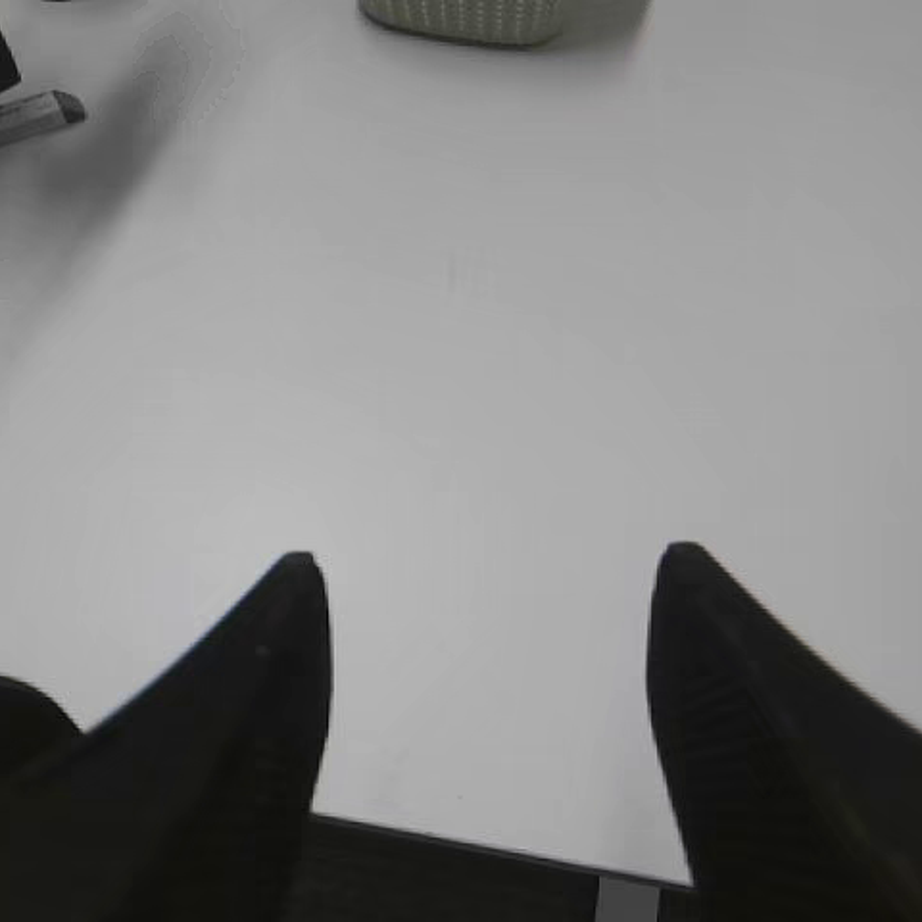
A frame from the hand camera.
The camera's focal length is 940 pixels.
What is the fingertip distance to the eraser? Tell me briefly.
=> Distance from the fingertips to the eraser: 430 mm.
